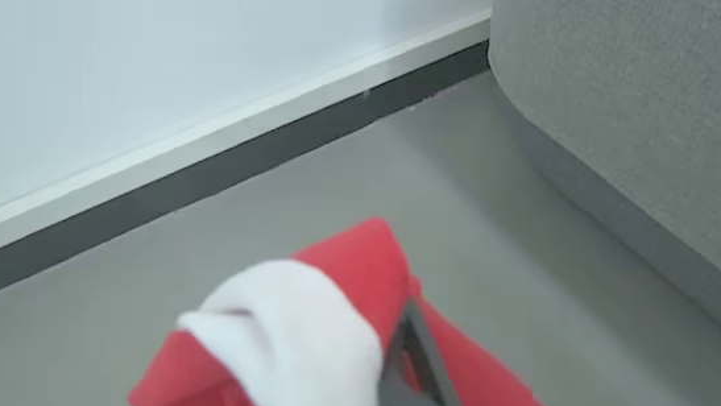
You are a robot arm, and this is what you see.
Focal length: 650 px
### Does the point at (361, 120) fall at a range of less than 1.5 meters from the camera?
yes

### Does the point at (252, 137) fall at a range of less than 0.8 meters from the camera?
yes

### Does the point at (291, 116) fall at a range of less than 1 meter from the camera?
yes

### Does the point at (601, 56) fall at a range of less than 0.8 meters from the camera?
yes

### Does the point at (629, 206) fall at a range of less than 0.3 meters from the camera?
no

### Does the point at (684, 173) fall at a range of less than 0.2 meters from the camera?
no

